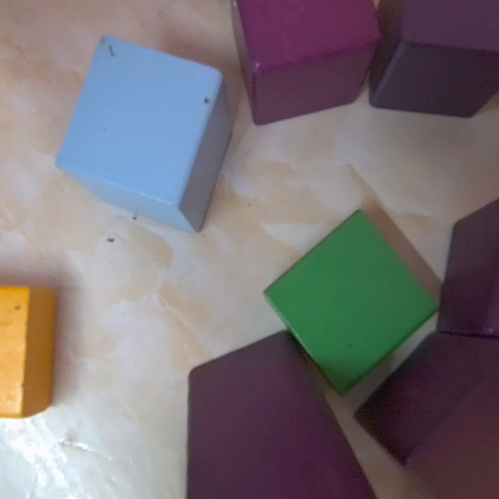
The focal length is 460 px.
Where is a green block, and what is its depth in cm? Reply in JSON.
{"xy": [347, 298], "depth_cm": 10.9}
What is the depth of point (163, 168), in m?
0.098
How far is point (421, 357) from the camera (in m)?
0.112
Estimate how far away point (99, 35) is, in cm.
13.4
